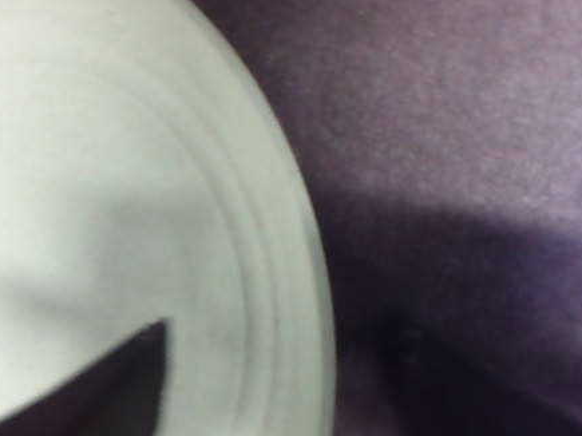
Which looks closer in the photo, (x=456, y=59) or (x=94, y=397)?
(x=94, y=397)

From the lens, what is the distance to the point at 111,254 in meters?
0.148

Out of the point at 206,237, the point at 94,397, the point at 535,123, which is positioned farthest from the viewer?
the point at 206,237

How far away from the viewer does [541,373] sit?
121 millimetres

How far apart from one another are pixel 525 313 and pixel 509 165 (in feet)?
0.097

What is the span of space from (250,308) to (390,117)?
2.05 inches

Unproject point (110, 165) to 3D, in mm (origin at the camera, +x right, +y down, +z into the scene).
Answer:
(-44, -13, 147)

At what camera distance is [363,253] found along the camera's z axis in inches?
5.19

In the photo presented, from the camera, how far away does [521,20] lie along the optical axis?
4.66 inches

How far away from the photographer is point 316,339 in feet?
0.424

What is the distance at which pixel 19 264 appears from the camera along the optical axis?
157 mm

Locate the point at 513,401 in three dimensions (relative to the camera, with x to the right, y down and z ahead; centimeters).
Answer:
(3.4, 2.8, 9.3)

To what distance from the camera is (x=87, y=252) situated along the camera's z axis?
0.493ft

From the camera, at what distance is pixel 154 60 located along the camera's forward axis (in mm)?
141

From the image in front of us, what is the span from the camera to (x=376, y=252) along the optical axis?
0.131 m

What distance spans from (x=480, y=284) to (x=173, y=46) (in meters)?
0.086

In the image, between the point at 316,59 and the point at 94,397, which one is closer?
the point at 94,397

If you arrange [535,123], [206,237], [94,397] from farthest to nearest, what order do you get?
[206,237]
[535,123]
[94,397]

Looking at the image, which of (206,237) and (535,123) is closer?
(535,123)

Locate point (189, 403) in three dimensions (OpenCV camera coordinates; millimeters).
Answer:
(-24, 44, 144)

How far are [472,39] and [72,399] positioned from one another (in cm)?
9.8

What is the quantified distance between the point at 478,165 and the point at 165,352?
7.4 cm

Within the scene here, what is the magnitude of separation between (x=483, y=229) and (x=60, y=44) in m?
0.109
